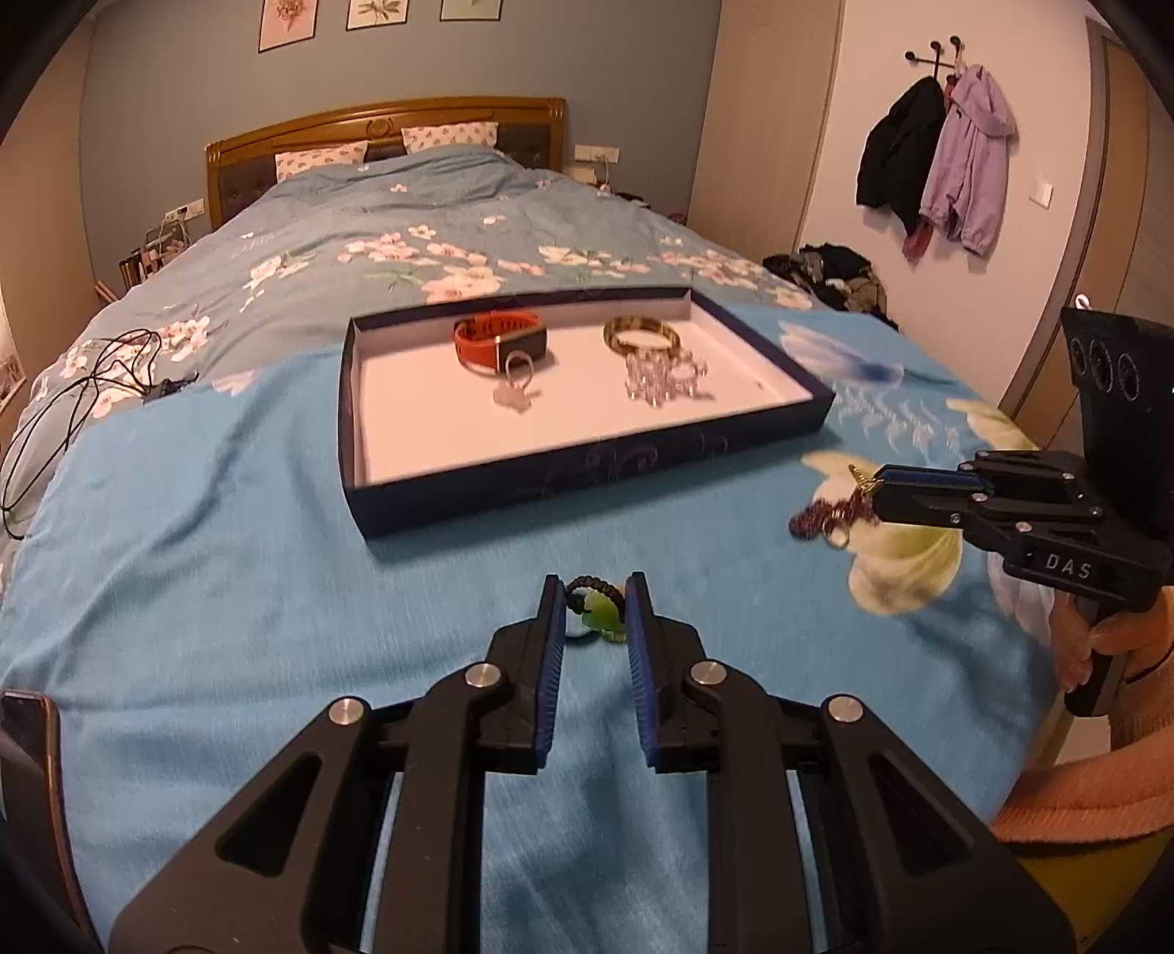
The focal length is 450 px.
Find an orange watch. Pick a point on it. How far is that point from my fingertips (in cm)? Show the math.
Where the fingertips would meet: at (591, 591), depth: about 13.1 cm
Orange watch: at (483, 349), depth: about 28.3 cm
Forward = object depth - fingertip depth = 28.3 - 13.1 = 15.2 cm
Right of the fingertips: about -7.1 cm
Down from the fingertips: about -11.6 cm
Total distance = sqrt(forward^2 + right^2 + down^2) = sqrt(15.2^2 + (-7.1)^2 + (-11.6)^2) = 20.4 cm
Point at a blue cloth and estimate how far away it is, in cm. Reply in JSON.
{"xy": [218, 597], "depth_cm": 14.7}
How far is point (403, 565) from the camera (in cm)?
18.1
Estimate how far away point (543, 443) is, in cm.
24.9
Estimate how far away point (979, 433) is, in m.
0.335
